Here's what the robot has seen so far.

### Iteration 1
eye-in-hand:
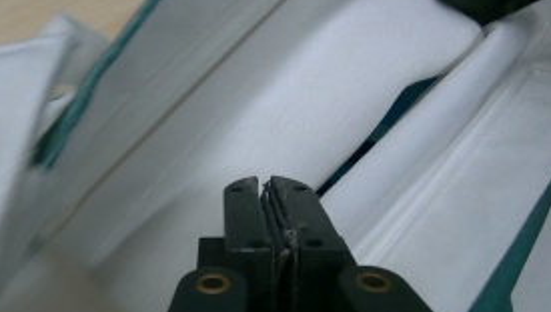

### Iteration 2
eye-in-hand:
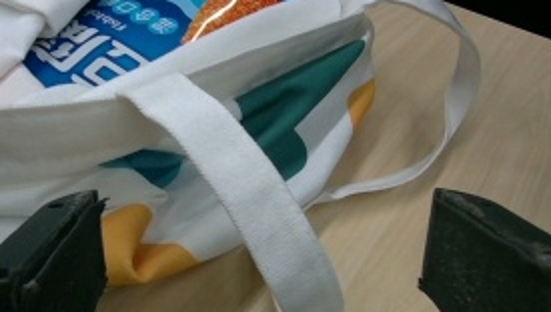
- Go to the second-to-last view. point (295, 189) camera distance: 11.3 centimeters
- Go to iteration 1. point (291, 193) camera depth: 10.8 centimeters
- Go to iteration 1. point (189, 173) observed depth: 16.3 centimeters
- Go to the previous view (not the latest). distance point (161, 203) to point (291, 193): 7.2 centimeters
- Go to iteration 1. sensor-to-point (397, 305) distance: 6.6 centimeters
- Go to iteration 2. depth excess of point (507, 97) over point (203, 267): 17.0 centimeters
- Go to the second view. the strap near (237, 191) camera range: 13.9 centimeters
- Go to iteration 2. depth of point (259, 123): 22.5 centimeters
